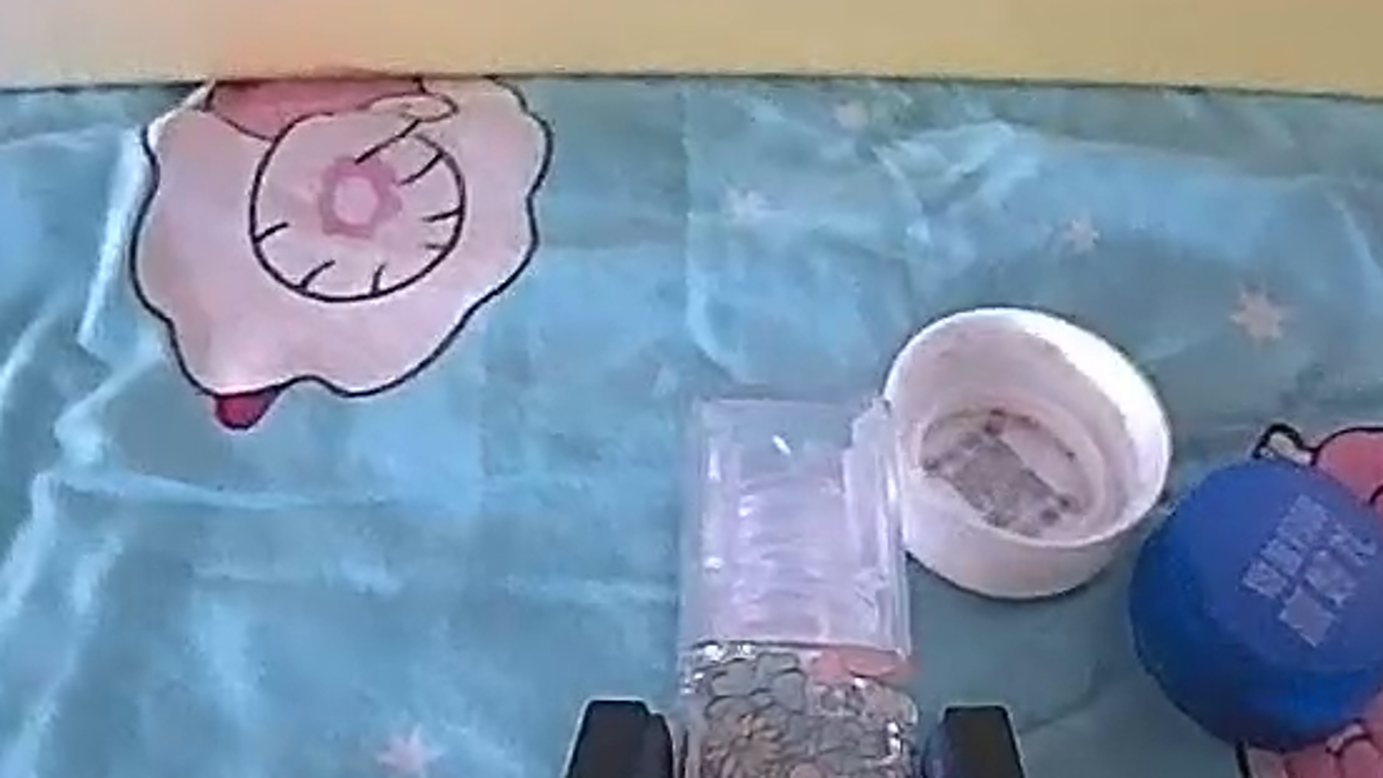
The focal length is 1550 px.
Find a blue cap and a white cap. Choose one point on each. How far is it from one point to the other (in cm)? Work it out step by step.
Blue cap: pixel (1274, 604), depth: about 15.0 cm
White cap: pixel (1024, 424), depth: about 16.5 cm
Difference across the image: about 3.0 cm
Depth difference = 16.5 - 15.0 = 1.5 cm
Total distance = sqrt(difference across the image^2 + depth difference^2) = sqrt(3.0^2 + 1.5^2) = 3.4 cm
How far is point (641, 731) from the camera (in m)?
0.117
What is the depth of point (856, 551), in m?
0.134
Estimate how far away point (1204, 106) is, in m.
0.221
